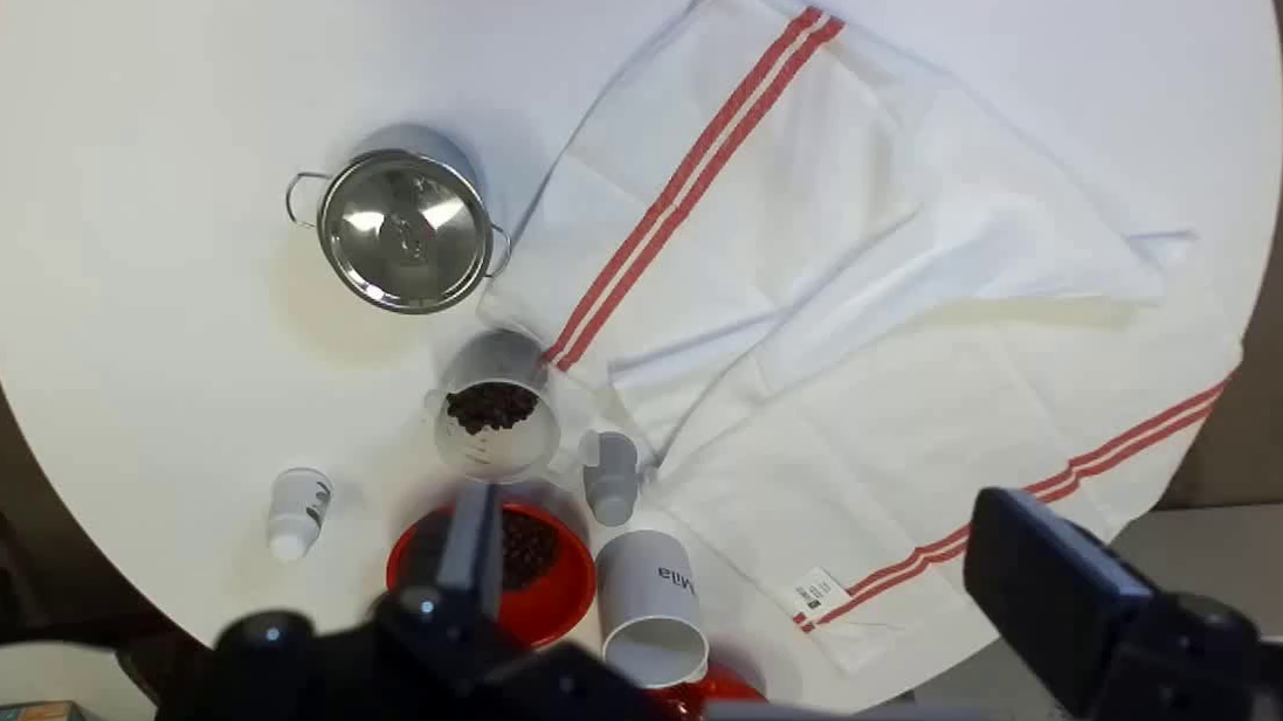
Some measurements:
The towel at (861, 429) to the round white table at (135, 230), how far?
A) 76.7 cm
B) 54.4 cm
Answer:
B
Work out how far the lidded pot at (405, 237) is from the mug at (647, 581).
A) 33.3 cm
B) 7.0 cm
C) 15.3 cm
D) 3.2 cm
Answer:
A
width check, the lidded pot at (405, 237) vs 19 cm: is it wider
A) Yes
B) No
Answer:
B
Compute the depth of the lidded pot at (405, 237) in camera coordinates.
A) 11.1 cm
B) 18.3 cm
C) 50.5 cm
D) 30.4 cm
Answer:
C
